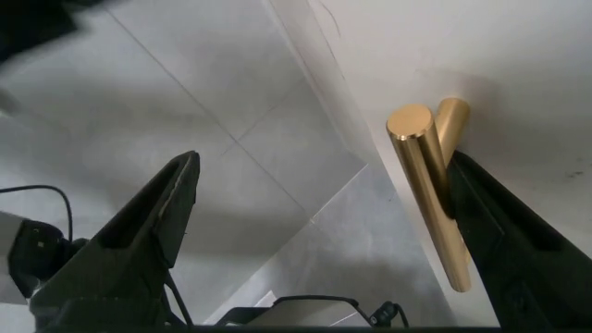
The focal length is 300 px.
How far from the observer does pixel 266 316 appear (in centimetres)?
62.2
